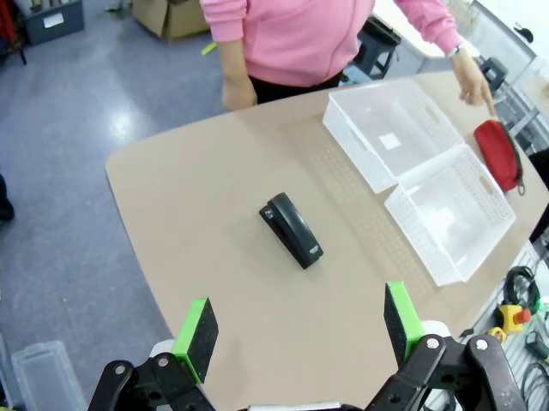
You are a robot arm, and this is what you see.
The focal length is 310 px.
| nearest pick (the cardboard box seen at (167, 13), the surface at (505, 220)) | the surface at (505, 220) |
| depth to the surface at (93, 330) | 1073 millimetres |
| further back: the surface at (144, 95) or the surface at (478, 86) | the surface at (144, 95) |
| deeper object, the surface at (330, 81) vs the surface at (182, 134) | the surface at (330, 81) |
| camera depth of the surface at (118, 173) | 474 millimetres |
| d(the cardboard box seen at (167, 13), the surface at (144, 95)) | 649 millimetres |
